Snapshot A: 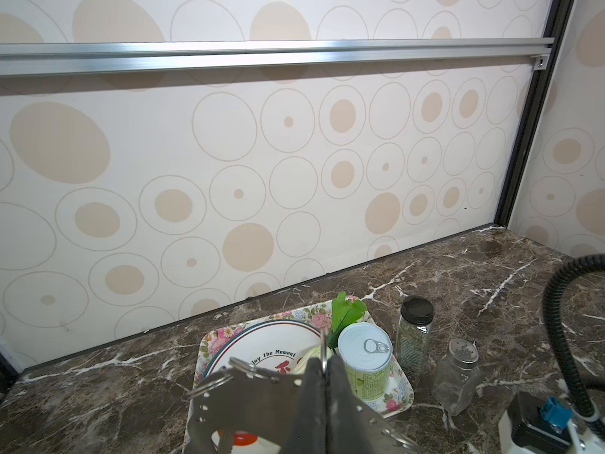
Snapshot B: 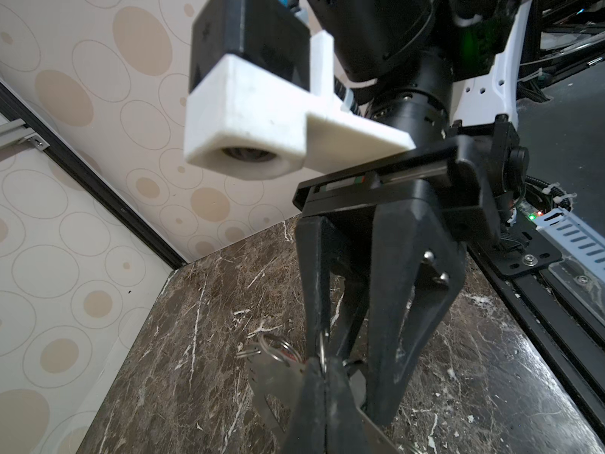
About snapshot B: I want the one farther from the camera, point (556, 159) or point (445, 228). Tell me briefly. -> Point (556, 159).
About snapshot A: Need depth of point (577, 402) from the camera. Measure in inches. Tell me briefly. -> 6.7 in.
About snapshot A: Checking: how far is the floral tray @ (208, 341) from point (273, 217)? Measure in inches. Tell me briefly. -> They're about 9.7 in apart.
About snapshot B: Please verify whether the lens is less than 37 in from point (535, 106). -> Yes.
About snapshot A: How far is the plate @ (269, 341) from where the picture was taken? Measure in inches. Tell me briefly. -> Roughly 17.0 in.
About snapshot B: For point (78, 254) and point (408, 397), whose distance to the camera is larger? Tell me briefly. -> Point (78, 254) is the more distant one.
